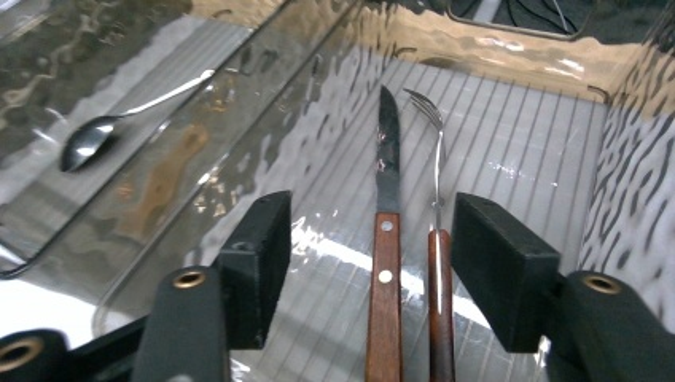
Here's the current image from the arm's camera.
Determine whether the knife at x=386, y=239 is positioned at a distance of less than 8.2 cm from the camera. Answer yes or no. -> no
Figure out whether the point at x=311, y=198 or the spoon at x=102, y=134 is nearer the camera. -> Looks like the point at x=311, y=198.
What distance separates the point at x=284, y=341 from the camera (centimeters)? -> Close to 16.9 cm.
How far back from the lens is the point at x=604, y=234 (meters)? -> Looks like 0.156 m.
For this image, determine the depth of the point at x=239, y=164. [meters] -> About 0.146 m from the camera.
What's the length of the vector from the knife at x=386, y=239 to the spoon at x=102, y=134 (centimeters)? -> My estimate is 21.6 cm.
